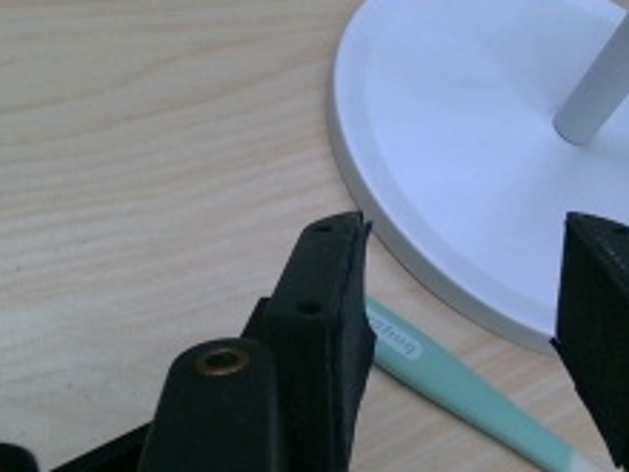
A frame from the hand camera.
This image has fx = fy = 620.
What distance separates the surface at (596, 112) from the camera (inches)? Format: JSON -> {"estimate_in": 9.4}
Looking at this photo, what's the depth of the surface at (318, 273) (inches)? Format: JSON -> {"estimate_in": 3.5}
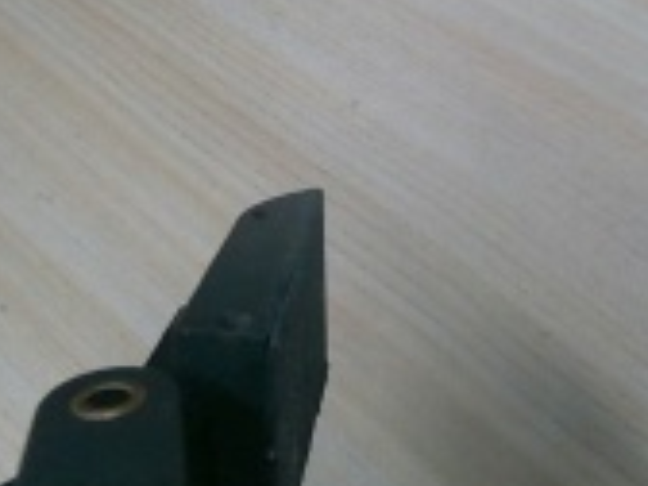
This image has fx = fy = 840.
What distance separates the surface at (179, 302) from the camera (inches)? Format: JSON -> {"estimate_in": 5.7}
Looking at this photo, what's the depth of the surface at (318, 472) (inches)? Format: JSON -> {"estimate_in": 5.0}
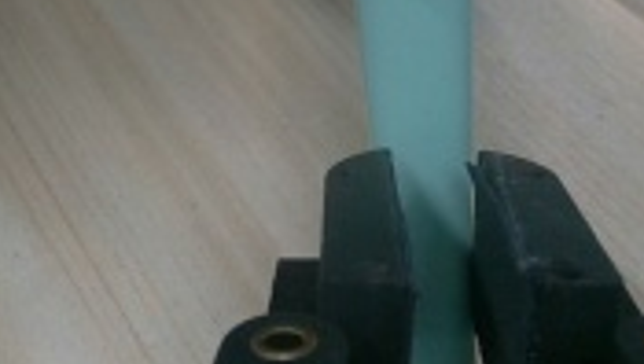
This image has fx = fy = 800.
What distance separates the surface at (149, 93) from the camera (inches)? Format: JSON -> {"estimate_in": 6.2}
Looking at this photo, what's the depth of the surface at (288, 189) (inches)? Format: JSON -> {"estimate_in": 5.7}
